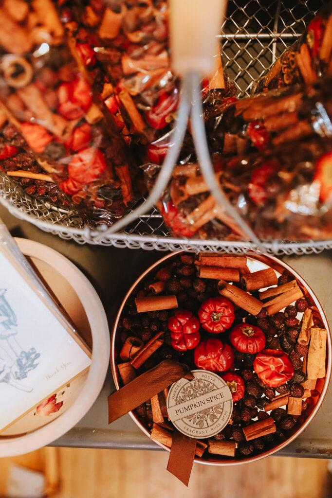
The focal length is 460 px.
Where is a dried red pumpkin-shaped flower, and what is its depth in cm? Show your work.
Position in the image: (184, 330)
Endpoints: (182, 310), (186, 350)
Span in the image = √((186 - 182)² + (350 - 310)²) = 40 px
Actual span ≈ 3.9 cm
Depth = focal length × actual span / span in the image = 460 × 3.9 / 40 = 44.9 cm
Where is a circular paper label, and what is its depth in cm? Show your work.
Position in the image: (200, 404)
Endpoints: (180, 432), (219, 377)
Span in the image = √((219 - 180)² + (432 - 377)²) = 67 px
Actual span ≈ 6.3 cm
Depth = focal length × actual span / span in the image = 460 × 6.3 / 67 = 43.3 cm
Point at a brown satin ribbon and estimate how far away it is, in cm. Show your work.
Position in the image: (145, 387)
Endpoints: (108, 410), (184, 364)
Span in the image = √((184 - 108)² + (410 - 364)²) = 89 px
Actual span ≈ 8.2 cm
Depth = focal length × actual span / span in the image = 460 × 8.2 / 89 = 42.4 cm
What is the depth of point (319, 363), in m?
0.431
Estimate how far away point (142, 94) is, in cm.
31.7
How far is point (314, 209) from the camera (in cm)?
28.2
